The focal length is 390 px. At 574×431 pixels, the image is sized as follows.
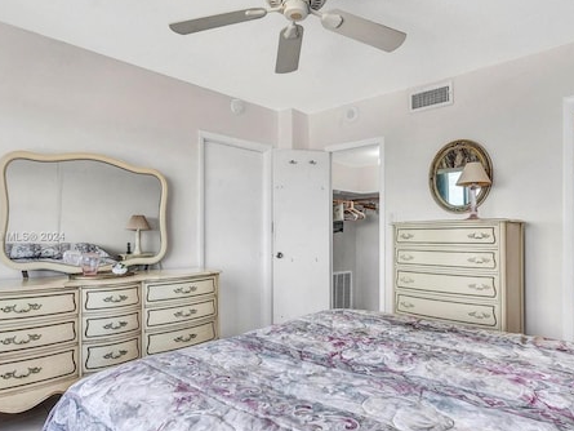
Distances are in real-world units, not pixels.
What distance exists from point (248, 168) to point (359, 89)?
134 centimetres

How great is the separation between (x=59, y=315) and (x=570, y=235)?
3.41 m

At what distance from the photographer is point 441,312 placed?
285cm

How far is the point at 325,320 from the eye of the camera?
72.7 inches

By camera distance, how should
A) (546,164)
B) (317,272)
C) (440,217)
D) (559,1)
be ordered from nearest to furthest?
(559,1)
(546,164)
(440,217)
(317,272)

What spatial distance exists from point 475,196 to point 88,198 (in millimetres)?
2952

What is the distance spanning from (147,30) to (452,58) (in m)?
2.24

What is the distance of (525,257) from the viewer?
2.87m

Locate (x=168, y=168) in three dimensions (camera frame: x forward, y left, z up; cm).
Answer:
(348, 101, 40)

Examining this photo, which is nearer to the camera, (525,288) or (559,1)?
(559,1)

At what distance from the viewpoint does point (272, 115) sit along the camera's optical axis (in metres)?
4.33

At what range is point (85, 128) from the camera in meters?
3.05

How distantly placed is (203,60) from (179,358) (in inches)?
99.8

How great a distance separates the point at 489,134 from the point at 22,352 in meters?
3.54

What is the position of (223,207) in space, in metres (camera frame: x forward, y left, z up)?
(3.87, 0.60, 0.07)

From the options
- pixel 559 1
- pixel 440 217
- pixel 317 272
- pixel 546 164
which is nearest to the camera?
pixel 559 1

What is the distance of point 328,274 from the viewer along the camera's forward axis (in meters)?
4.05

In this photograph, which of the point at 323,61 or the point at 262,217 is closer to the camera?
the point at 323,61

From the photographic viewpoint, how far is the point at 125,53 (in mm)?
3130

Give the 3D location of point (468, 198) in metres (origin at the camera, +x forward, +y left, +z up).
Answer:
(3.18, -1.52, 0.14)

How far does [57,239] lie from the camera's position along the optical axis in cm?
283

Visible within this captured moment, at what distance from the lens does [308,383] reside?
1.08 meters

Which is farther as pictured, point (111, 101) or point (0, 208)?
point (111, 101)
